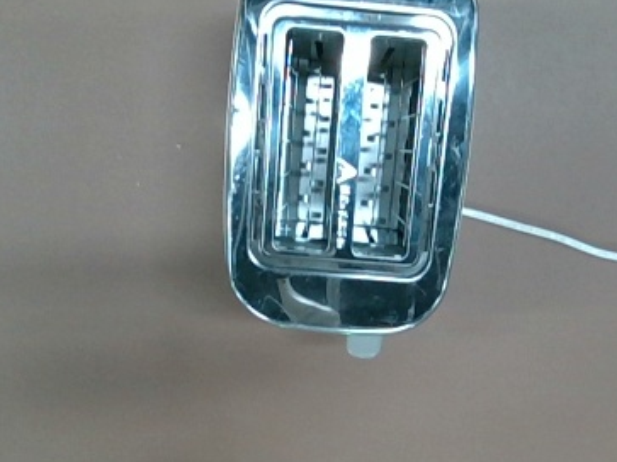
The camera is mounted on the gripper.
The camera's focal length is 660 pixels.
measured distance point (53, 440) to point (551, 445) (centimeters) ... 49
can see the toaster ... YES
